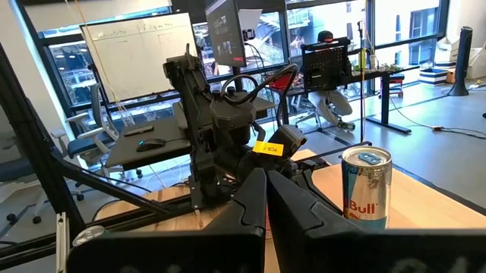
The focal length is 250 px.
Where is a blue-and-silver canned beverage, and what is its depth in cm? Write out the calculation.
Pixel: (367, 159)
Endpoints: (343, 188), (390, 188)
Span in the image = 390 - 343 = 47 px
True span: about 5.1 cm
Distance from the camera = focal length * true span / span in the image = 250 * 5.1 / 47 = 27.1 cm
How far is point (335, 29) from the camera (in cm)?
366.4
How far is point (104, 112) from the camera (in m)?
3.017
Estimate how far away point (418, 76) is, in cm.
428.5
